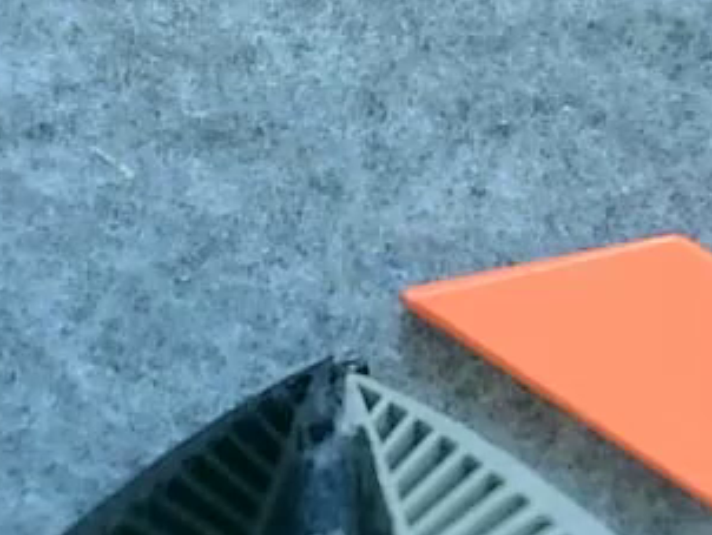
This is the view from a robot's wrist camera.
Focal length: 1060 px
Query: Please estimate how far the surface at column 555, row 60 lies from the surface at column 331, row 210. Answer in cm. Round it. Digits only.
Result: 3
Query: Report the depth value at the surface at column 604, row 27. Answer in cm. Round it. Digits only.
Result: 13
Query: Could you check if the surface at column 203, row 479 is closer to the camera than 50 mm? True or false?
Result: False.
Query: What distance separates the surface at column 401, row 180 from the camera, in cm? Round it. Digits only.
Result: 13
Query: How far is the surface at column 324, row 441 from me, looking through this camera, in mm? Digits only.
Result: 120
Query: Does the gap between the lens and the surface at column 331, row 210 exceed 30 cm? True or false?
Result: False.
